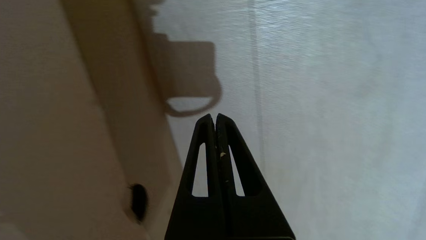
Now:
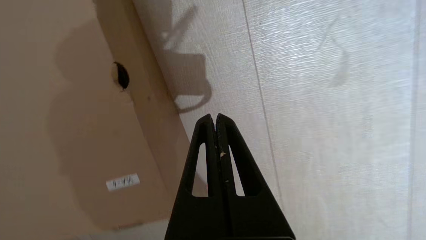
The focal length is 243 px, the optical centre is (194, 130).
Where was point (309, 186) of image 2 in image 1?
[300, 209]
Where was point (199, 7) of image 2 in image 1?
out of view
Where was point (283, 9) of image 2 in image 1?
out of view
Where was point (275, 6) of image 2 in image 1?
out of view
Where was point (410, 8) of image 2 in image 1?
out of view
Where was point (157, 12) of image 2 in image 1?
out of view
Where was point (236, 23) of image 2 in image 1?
out of view
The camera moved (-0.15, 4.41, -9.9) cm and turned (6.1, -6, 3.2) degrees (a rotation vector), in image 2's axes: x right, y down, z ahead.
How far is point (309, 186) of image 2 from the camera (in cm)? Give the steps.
Match in image 1: (300, 209)
Lens distortion: small
With the camera's turn undone = (300, 209) rotated by (-6.1, 6, -3.2) degrees = (343, 237)
Parallax in y = 237 - 186 = 51 px
Pixels from centre = 237 - 130 = 107 px
Depth = (focal length * move down - pixels from centre * move ahead) / parallax = (243 * 4.41 - 107 * (-9.9)) / 51 = (1071.63 - (-1059.3)) / 51 = 2130.93 / 51 = 41.8 cm
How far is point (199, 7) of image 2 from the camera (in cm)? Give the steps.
Match in image 1: out of view, so can't triangulate
Depth: about 32.5 cm
